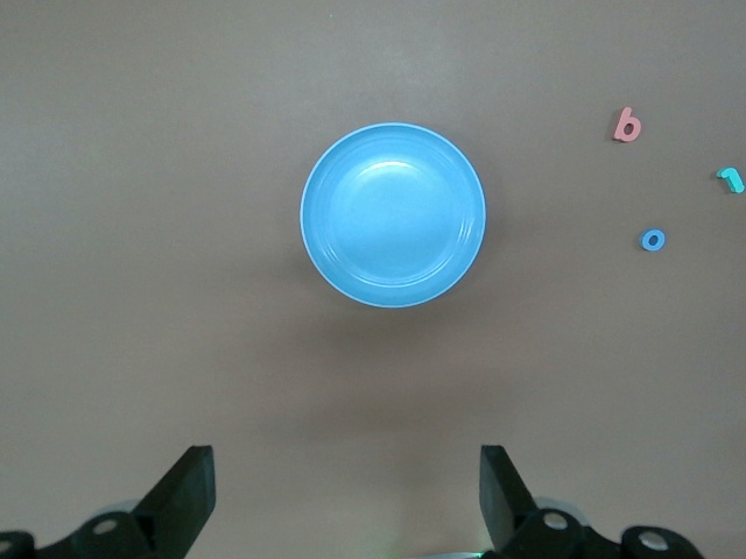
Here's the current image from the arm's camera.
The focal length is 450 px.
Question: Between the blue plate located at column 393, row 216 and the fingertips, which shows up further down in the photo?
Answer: The fingertips.

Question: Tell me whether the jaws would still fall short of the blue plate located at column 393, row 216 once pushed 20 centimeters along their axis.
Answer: Yes.

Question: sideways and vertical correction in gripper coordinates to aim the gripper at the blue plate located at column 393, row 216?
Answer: Right 28 millimeters and up 108 millimeters.

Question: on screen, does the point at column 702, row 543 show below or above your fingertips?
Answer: Below.

